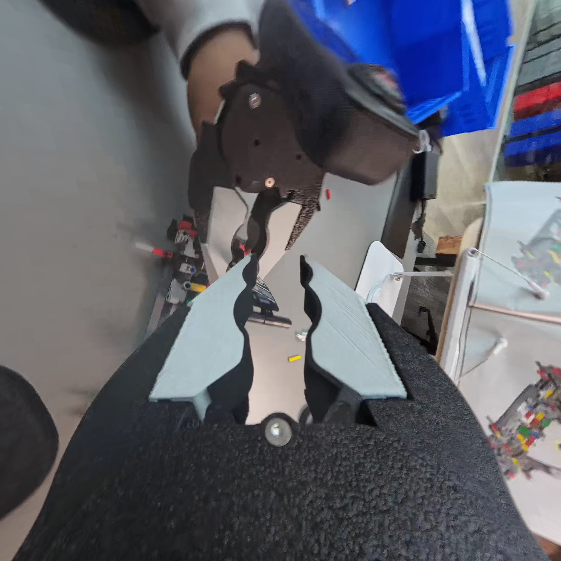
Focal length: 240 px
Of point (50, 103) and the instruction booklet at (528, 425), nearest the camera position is point (50, 103).
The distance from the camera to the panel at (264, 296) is 17 centimeters.
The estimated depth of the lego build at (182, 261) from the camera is 25 centimeters.
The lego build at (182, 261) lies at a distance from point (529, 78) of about 574 centimeters.
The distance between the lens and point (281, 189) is 16 centimeters.
